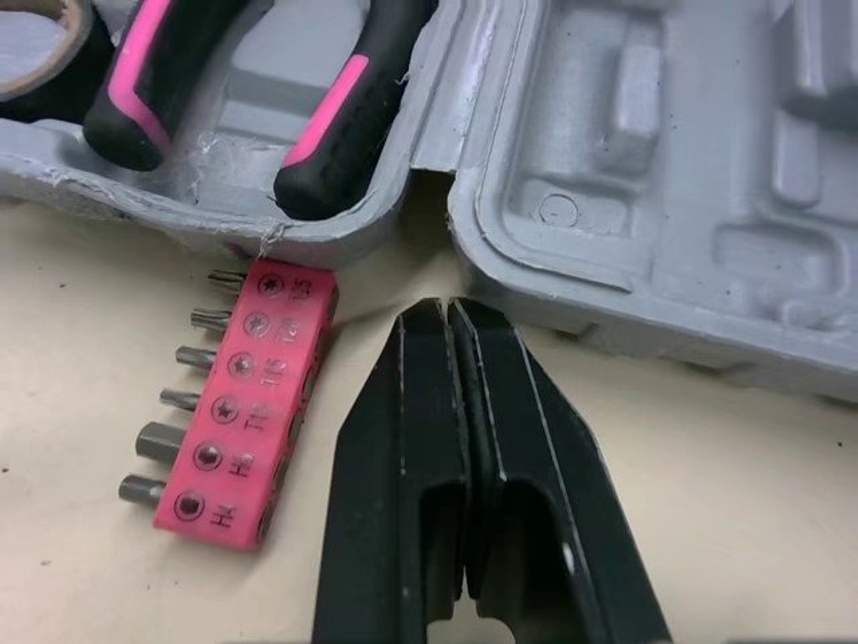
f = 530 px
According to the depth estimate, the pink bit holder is 8.8 cm from the camera.
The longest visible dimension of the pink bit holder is 4.9 cm.
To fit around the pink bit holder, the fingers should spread 1.7 cm.
